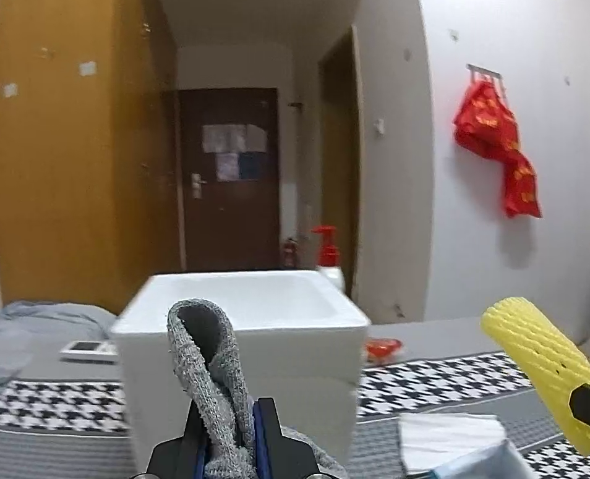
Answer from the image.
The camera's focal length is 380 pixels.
Estimate how far from the lens the yellow sleeve @ x=542, y=368 is.
A: 17.1 centimeters B: 24.4 centimeters
A: 17.1 centimeters
How far away from the viewer does the red packet @ x=383, y=349 sit?
A: 37.0 centimeters B: 53.5 centimeters
B: 53.5 centimeters
In this picture, how far from the camera is the blue face mask @ x=489, y=477?
A: 56.6 centimeters B: 39.2 centimeters C: 27.1 centimeters D: 81.8 centimeters
C: 27.1 centimeters
Which of the two, point x=239, y=228 or point x=542, y=411, is further from the camera?
A: point x=542, y=411 B: point x=239, y=228
B: point x=239, y=228
Estimate the distance between the camera and the grey knitted sock @ x=211, y=374.
A: 5.6 centimeters B: 10.1 centimeters
B: 10.1 centimeters
